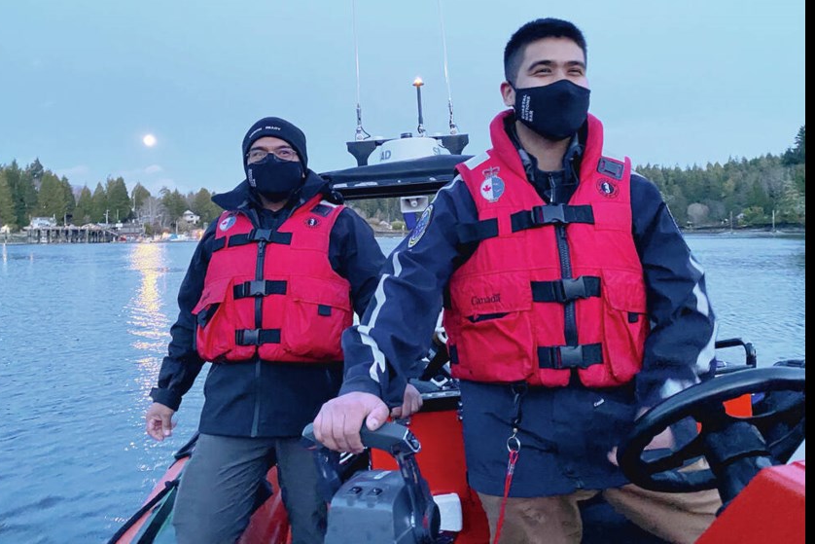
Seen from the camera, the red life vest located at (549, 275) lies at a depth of 1.61 metres.
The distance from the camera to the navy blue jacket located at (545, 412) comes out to 1.59 metres.
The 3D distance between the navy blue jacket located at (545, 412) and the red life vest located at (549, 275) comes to 0.27 metres.
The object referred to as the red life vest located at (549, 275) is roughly 0.56 metres long.
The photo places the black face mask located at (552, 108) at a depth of 1.68 metres.
